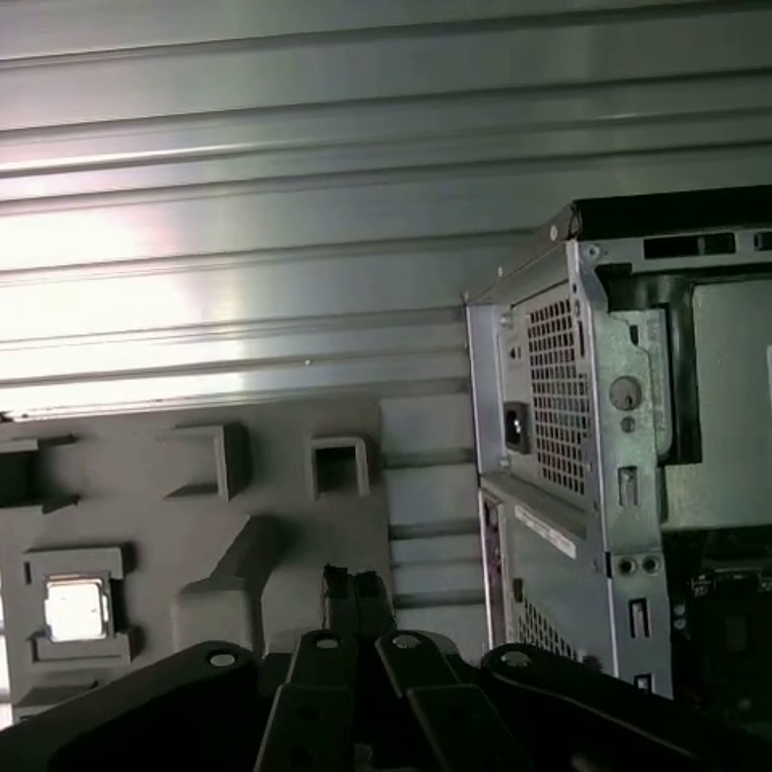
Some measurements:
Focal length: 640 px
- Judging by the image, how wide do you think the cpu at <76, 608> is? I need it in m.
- 0.035 m.
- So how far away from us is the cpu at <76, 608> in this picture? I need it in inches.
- 13.4 in.
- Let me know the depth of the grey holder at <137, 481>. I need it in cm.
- 35.3 cm.
